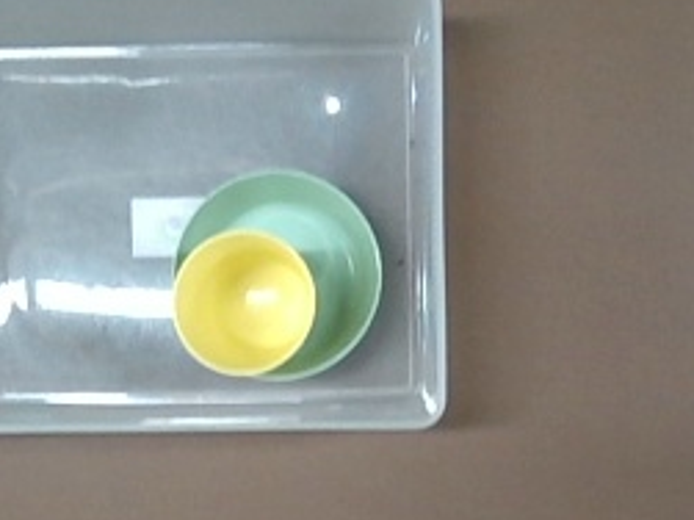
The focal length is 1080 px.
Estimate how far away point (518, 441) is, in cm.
66.1
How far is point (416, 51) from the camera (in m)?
0.645
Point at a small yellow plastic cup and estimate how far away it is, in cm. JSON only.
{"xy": [241, 294], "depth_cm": 57.3}
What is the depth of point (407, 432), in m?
0.661
